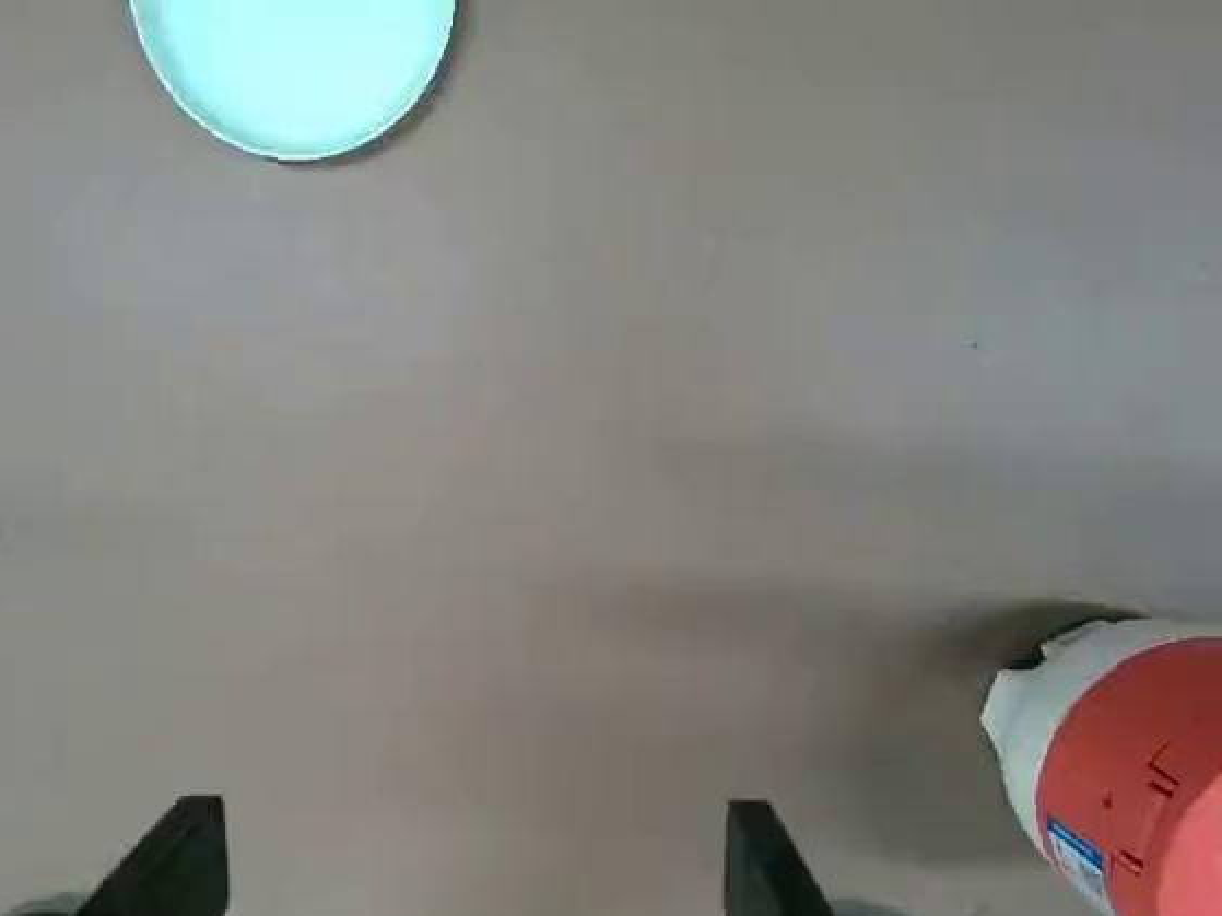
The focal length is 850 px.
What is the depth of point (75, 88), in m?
0.501
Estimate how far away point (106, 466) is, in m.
0.550
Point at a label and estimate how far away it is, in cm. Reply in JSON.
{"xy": [1078, 858], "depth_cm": 44.4}
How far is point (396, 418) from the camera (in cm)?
53.6
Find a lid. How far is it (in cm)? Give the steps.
Pixel: (287, 77)
Opposite edges: (162, 80), (431, 80)
Size in the image = 431 - 162 = 269 px
Physical size ≈ 15.6 cm
Distance = focal length × physical size / size in the image = 850 × 15.6 / 269 = 49.3 cm
